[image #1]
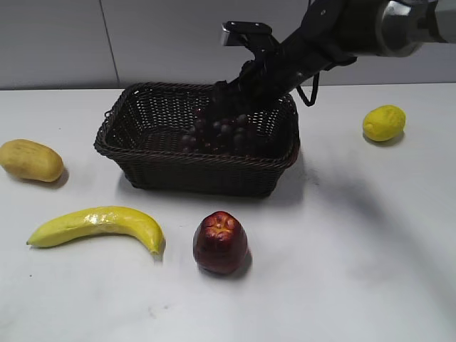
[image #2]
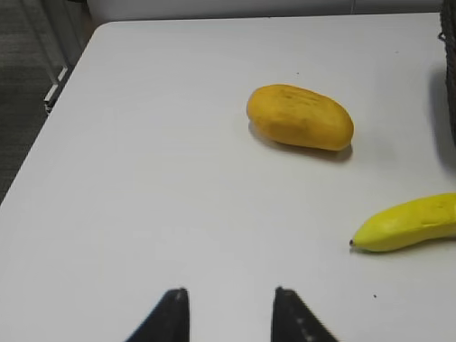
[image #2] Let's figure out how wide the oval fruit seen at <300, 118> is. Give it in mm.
56 millimetres.
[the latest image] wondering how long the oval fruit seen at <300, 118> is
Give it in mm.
103 millimetres.
